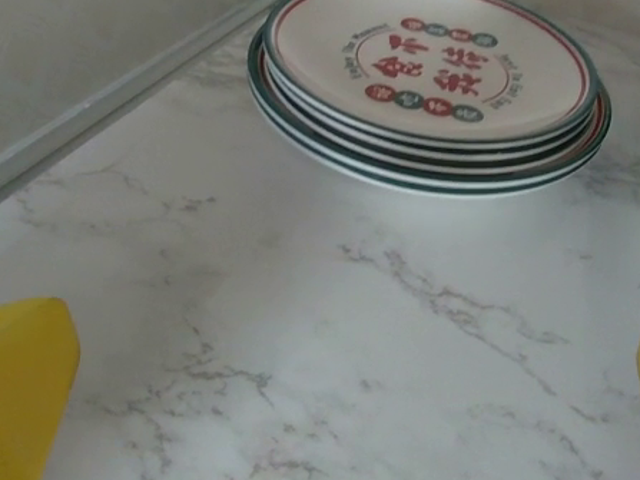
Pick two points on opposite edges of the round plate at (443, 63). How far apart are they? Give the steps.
Real size ≈ 17.4 cm
Opposite edges: (265, 32), (595, 92)
Apparent size = √((595 − 265)² + (92 − 32)²) = 335 px
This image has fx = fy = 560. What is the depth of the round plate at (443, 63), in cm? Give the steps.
Distance = focal length × real size ÷ apparent size = 560 × 17.4 ÷ 335 = 29.1 cm
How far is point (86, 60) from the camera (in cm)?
35.5
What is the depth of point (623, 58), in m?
0.417
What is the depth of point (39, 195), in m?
0.247
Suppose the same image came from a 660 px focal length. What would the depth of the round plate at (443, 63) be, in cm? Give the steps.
Distance = focal length × real size ÷ apparent size = 660 × 17.4 ÷ 335 = 34.3 cm
